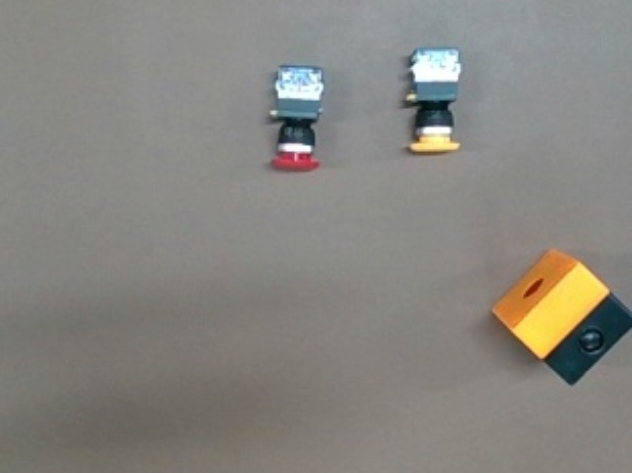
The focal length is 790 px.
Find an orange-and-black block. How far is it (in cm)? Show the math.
Location: (559, 310)
Edges: (524, 275), (604, 355)
Size in pixels = sqrt((604 - 524)**2 + (355 - 275)**2) = 113 px
Actual size ~ 9.0 cm
Distance = focal length * actual size / size in pixels = 790 * 9.0 / 113 = 62.9 cm
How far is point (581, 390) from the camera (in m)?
0.68
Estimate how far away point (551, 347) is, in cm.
58.9
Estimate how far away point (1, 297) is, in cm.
66.3
